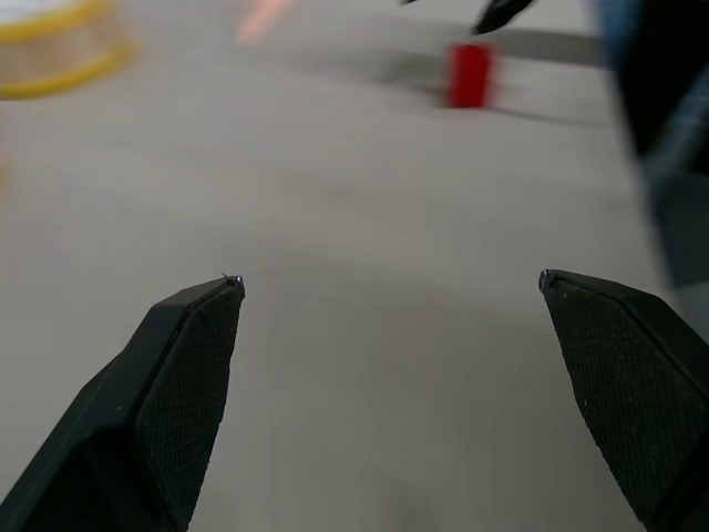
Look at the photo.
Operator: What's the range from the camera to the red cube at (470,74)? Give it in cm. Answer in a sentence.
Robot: The red cube at (470,74) has a depth from the camera of 31.7 centimeters.
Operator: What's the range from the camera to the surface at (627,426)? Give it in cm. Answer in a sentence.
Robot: The surface at (627,426) has a depth from the camera of 7.1 centimeters.
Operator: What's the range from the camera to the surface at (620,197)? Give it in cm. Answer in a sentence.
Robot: The surface at (620,197) has a depth from the camera of 26.5 centimeters.
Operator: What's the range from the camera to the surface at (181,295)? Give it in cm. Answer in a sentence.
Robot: The surface at (181,295) has a depth from the camera of 8.4 centimeters.
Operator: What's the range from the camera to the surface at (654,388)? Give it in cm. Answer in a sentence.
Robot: The surface at (654,388) has a depth from the camera of 6.5 centimeters.
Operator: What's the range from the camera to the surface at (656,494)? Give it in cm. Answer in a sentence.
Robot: The surface at (656,494) has a depth from the camera of 6.5 centimeters.
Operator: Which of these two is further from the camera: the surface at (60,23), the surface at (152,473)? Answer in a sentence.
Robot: When the surface at (60,23) and the surface at (152,473) are compared by camera distance, the farther is the surface at (60,23).
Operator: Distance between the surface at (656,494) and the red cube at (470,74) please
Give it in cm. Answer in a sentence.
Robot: The vector from the surface at (656,494) to the red cube at (470,74) has a length of 31.0 centimeters.
